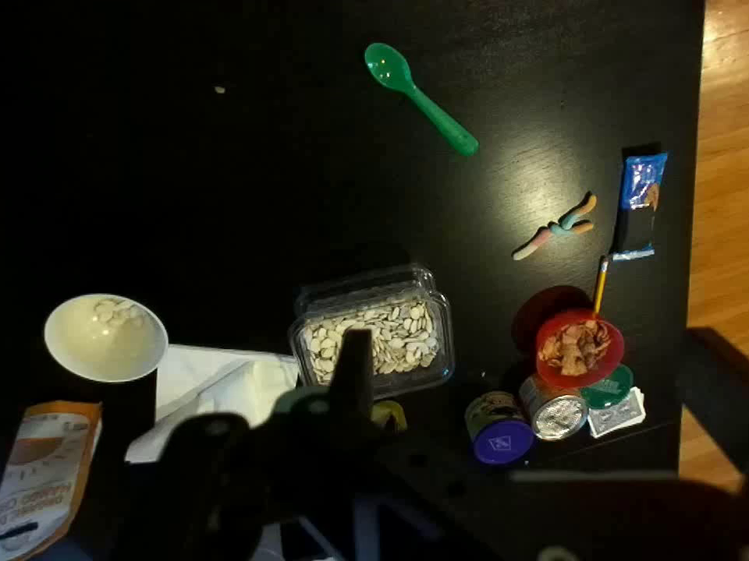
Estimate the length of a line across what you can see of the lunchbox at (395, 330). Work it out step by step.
True size ≈ 18.9 cm
Edges: (293, 354), (451, 318)
Size in pixels = √((451 − 293)² + (354 − 318)²) = 162 px
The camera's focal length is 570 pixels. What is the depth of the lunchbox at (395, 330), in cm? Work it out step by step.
Depth = focal length × true size ÷ size in pixels = 570 × 18.9 ÷ 162 = 66.5 cm
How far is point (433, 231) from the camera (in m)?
0.67
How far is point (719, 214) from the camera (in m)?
1.71
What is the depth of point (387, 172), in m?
0.62
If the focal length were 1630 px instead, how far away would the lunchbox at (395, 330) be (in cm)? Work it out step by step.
Depth = focal length × true size ÷ size in pixels = 1630 × 18.9 ÷ 162 = 190.2 cm
